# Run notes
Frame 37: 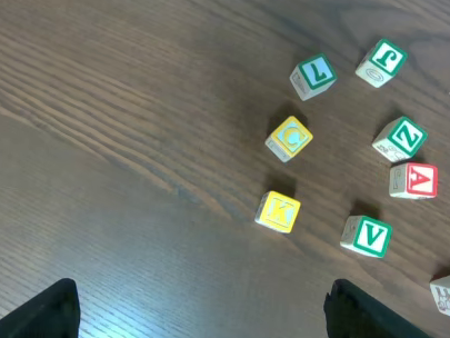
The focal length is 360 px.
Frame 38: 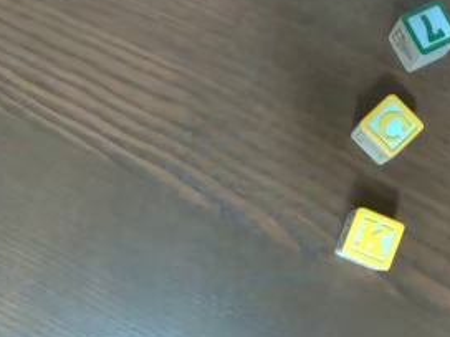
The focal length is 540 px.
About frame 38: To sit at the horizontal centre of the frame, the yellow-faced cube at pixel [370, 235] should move left.
